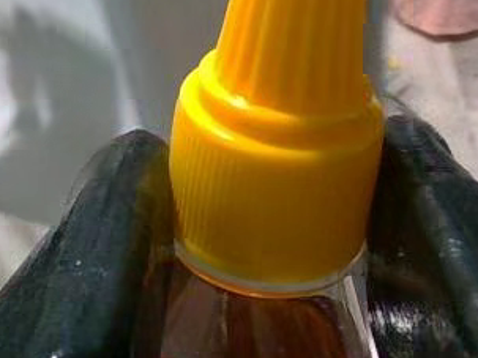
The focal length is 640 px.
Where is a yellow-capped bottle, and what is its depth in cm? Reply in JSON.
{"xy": [276, 139], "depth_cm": 7.2}
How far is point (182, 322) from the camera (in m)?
0.090
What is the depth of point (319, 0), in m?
0.067
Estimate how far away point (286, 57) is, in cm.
6.9
